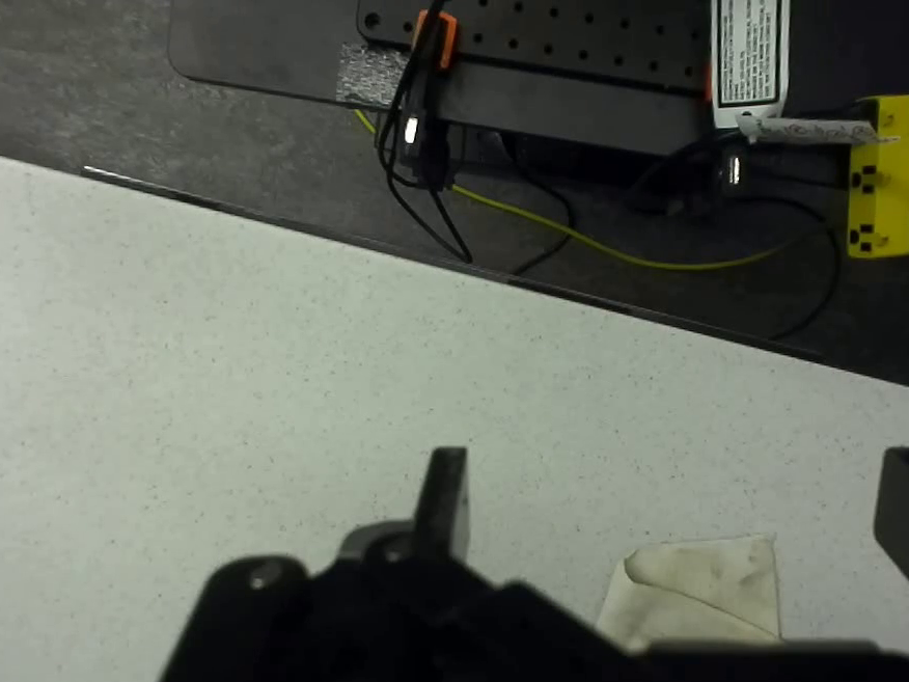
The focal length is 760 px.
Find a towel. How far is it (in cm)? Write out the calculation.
Location: (707, 587)
Opposite edges: (605, 596), (778, 588)
Span in pixels = √((778 - 605)² + (596 - 588)²) = 173 px
Actual span ≈ 12.2 cm
Depth = focal length × actual span / span in pixels = 760 × 12.2 / 173 = 53.6 cm
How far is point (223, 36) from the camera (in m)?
0.57
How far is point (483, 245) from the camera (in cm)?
139.7
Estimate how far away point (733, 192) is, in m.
0.52
